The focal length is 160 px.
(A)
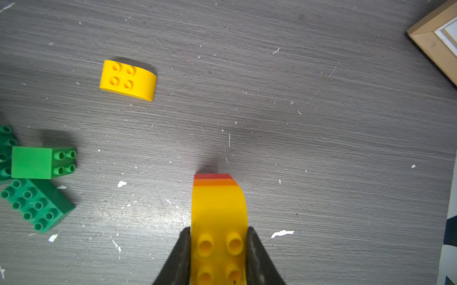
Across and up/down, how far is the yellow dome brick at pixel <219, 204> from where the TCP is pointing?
left by 0.2 centimeters and up by 1.5 centimeters
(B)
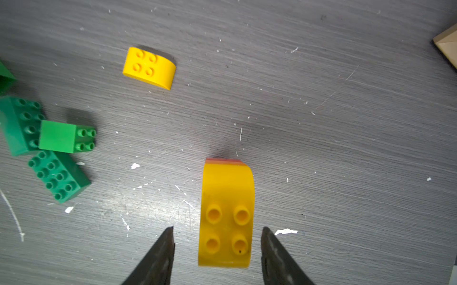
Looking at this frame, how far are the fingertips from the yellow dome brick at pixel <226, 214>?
1.4 centimeters
